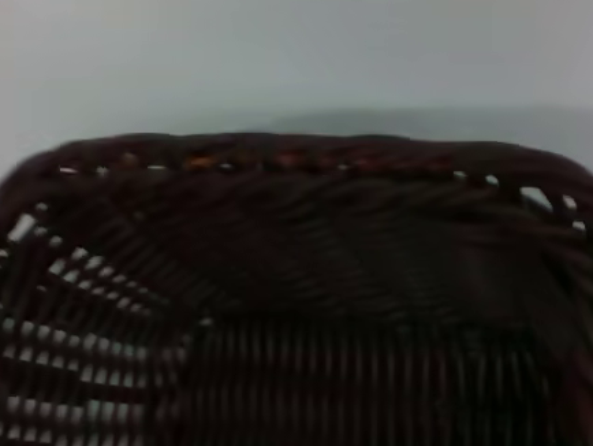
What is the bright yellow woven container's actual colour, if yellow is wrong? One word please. Brown
At what distance from the camera does the basket at (293, 365) appear? Reply in plain English. I'd estimate 13.7 inches.
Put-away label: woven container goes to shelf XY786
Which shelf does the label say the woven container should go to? Shelf XY786
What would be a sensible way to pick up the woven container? Grip it by the rim
If I drew a straight line from the basket at (293, 365) to the point at (410, 345), how long would it be? Reply in plain English. My estimate is 2.0 inches.
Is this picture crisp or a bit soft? Soft and blurry
